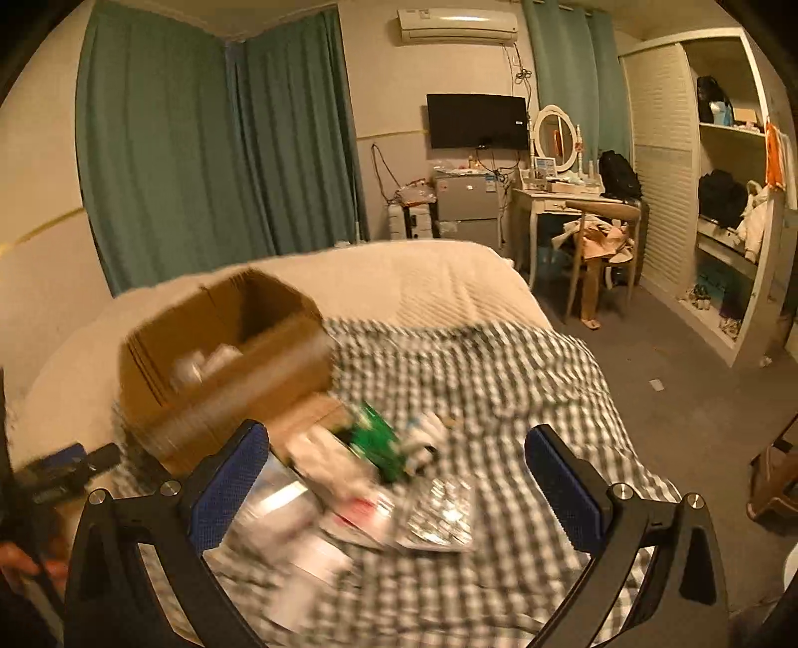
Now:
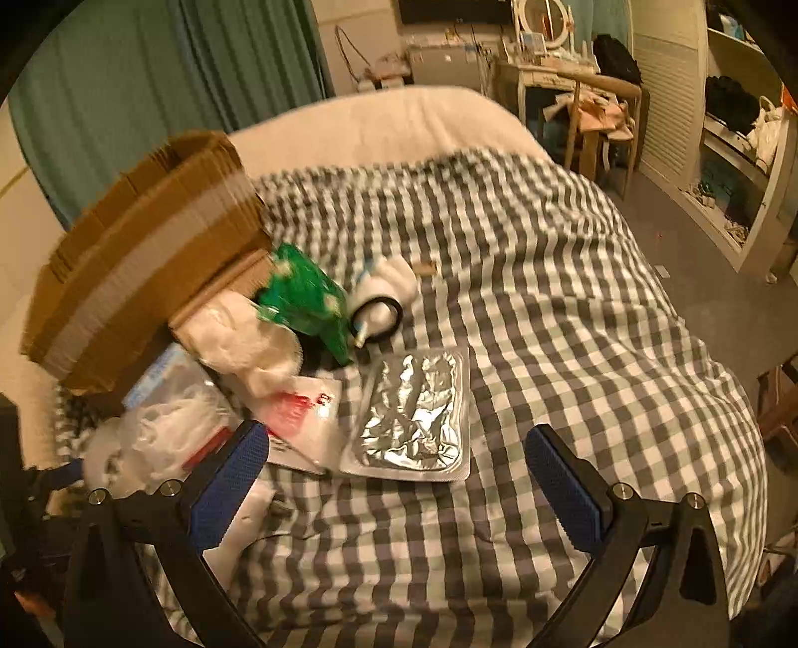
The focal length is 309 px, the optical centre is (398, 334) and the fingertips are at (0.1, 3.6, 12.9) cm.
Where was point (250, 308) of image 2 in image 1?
[335, 442]
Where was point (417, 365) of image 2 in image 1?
[442, 485]
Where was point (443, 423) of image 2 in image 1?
[459, 519]
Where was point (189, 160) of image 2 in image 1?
[289, 320]
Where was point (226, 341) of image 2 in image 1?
[324, 463]
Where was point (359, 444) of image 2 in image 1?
[406, 529]
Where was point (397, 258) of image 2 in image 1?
[431, 414]
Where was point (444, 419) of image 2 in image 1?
[459, 517]
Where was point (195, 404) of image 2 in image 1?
[290, 499]
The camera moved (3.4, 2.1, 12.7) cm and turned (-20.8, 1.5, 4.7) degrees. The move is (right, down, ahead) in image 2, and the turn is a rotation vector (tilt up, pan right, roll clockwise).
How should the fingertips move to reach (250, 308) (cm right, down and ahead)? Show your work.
In image 1: (335, 442)
Lens distortion: too large to triangulate
Depth ~ 19.8 cm
Right of the camera ~ -10.4 cm
Down from the camera ~ -1.8 cm
From the fingertips = (right, down, depth) - fingertips = (-10.4, -1.8, 19.8) - (0.1, 3.6, 12.9) = (-10.5, -5.4, 6.9) cm
If I closed now, would that point be between the fingertips? no
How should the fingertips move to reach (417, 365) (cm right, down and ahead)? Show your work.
In image 1: (442, 485)
Lens distortion: too large to triangulate
Depth ~ 19.6 cm
Right of the camera = (x - centre x) * depth / focal length = (417 - 398) * 19.6 / 309 = 1.2 cm
Down from the camera = (y - centre y) * depth / focal length = (365 - 334) * 19.6 / 309 = 2.0 cm
From the fingertips = (right, down, depth) - fingertips = (1.2, 2.0, 19.6) - (0.1, 3.6, 12.9) = (1.1, -1.6, 6.7) cm
If I closed now, would that point be between the fingertips? no
